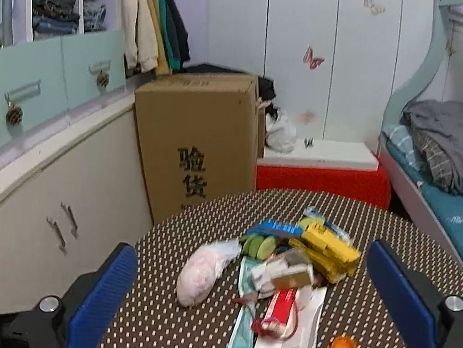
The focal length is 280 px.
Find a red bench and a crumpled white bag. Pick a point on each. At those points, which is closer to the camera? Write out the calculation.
Red bench: pixel (321, 175), depth: about 143.9 cm
Crumpled white bag: pixel (200, 273), depth: about 32.0 cm
Compare the depths: 32.0 < 143.9
Closer to the camera: crumpled white bag
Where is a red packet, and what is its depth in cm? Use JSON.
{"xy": [279, 309], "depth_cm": 32.0}
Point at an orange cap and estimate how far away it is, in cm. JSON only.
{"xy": [343, 347], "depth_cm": 27.1}
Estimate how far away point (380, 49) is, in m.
1.44
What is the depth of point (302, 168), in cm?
146.9
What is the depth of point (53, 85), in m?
0.66
